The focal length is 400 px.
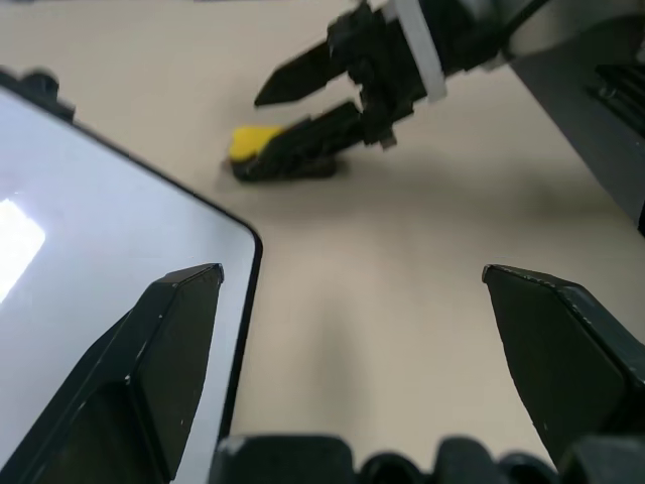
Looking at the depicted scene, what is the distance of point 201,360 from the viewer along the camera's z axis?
0.09m

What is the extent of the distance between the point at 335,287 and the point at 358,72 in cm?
11.3

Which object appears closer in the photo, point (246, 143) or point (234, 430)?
point (234, 430)

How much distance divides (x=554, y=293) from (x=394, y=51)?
0.539 feet

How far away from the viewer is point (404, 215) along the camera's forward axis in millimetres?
237

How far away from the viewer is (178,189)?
0.636ft

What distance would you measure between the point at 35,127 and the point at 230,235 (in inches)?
3.61

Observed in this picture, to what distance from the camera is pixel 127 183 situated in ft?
0.58

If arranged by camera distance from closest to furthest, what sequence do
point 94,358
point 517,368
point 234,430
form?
point 94,358 < point 517,368 < point 234,430

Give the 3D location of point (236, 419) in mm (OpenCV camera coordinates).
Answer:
(-33, 68, 153)

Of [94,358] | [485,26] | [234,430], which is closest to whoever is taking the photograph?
[94,358]

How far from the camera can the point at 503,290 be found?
0.10 m

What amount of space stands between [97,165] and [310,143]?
0.11 meters

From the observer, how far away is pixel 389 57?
0.20m

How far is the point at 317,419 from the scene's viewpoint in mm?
157

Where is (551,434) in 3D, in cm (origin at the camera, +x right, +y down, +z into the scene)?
(4.3, 3.6, 7.5)

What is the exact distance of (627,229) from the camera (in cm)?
23.7

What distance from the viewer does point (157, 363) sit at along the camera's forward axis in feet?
0.21

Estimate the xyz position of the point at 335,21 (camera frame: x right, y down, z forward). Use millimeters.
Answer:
(7, -121, 214)

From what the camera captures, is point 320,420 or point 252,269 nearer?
point 320,420

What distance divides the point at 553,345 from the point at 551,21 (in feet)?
0.56
